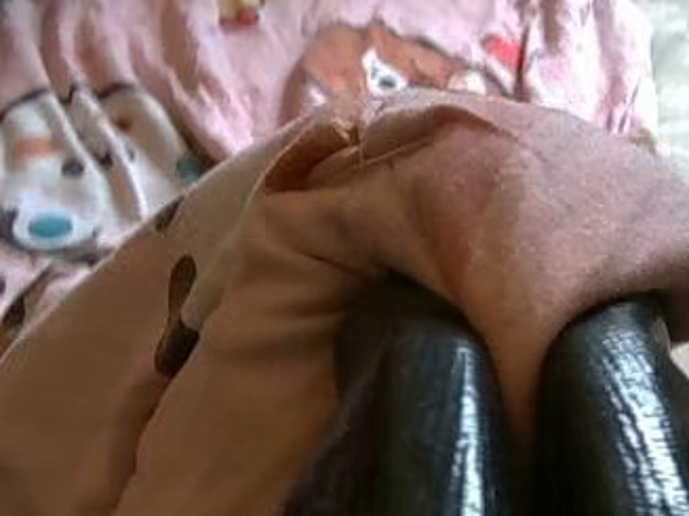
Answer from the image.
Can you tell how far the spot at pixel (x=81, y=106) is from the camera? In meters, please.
Approximately 0.719 meters.
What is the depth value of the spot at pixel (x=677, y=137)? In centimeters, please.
Approximately 79.9 centimeters.
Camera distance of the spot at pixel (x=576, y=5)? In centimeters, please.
Approximately 92.8 centimeters.
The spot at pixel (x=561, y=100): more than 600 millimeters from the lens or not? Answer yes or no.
Yes.
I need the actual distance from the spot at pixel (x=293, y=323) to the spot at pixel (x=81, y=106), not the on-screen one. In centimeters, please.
Approximately 66.3 centimeters.
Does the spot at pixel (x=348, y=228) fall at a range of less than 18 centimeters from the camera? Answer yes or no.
Yes.
